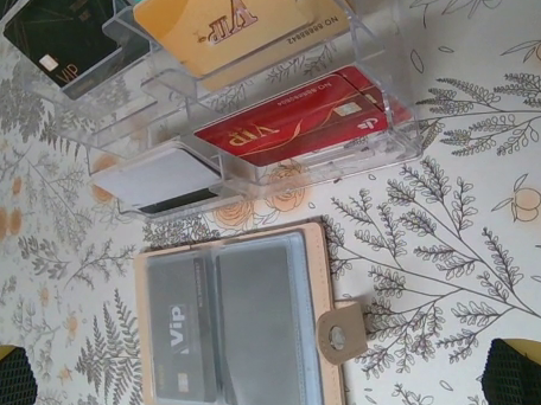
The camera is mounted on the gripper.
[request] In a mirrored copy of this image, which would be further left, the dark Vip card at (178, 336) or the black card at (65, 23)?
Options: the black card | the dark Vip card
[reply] the dark Vip card
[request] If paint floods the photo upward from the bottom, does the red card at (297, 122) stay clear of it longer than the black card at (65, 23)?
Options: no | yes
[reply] no
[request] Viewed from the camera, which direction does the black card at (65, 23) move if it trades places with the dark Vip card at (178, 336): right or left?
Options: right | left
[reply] right
